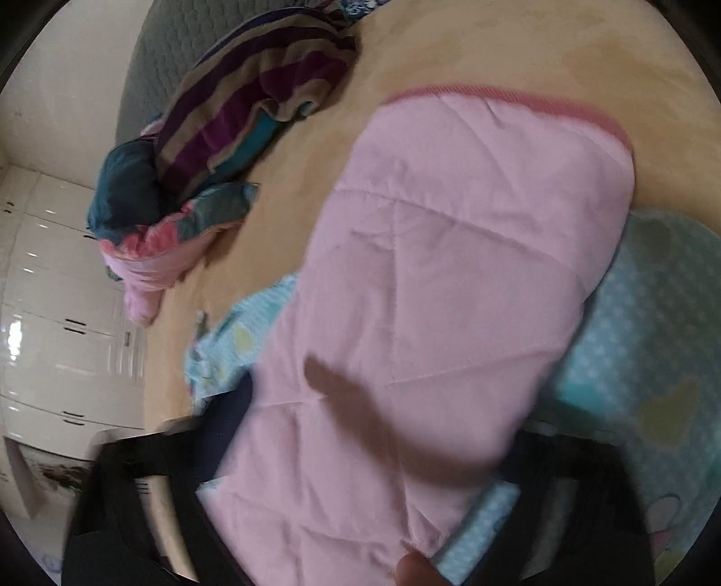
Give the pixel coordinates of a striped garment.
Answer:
(253, 95)

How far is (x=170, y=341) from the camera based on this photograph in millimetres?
562

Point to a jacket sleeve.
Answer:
[451,293]

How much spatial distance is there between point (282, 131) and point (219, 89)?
0.113 m

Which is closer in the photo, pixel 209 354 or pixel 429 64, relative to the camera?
pixel 429 64

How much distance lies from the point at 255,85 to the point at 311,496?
0.394 m

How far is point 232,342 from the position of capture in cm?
23.5

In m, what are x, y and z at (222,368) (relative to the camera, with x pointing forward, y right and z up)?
(0.243, -0.134, -0.071)

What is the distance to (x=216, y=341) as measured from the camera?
0.251 metres

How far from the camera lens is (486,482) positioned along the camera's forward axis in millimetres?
65

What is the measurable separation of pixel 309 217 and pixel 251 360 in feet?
0.412

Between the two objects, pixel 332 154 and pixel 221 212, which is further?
pixel 221 212

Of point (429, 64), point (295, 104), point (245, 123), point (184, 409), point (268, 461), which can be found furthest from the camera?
point (184, 409)

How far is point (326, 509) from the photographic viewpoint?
9.6 cm

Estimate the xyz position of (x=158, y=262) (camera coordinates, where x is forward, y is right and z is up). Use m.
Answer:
(0.318, -0.286, 0.048)

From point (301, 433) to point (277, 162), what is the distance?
28.8cm

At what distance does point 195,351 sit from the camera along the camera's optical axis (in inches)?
10.85

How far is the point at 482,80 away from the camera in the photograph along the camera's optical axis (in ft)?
0.389

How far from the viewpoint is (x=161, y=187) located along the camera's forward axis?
1.107 ft
